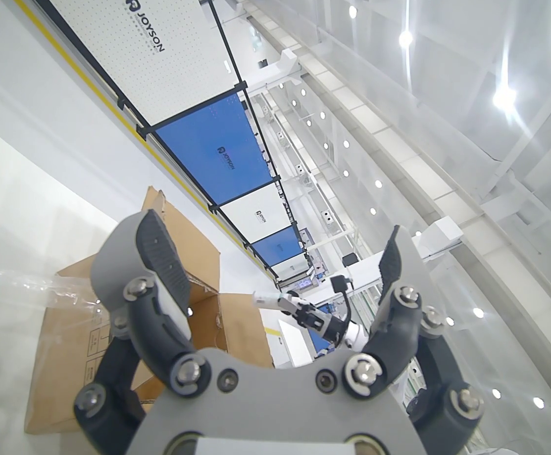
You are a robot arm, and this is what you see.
Work out which of pixel [106, 162] and pixel [69, 140] is closer to the camera.
Pixel [69, 140]
Need depth of pixel [522, 67] from the camera. No need to be exact.
About 4.0 m
What's the depth of pixel [291, 72] in this frame? No need to be exact.
About 9.1 m
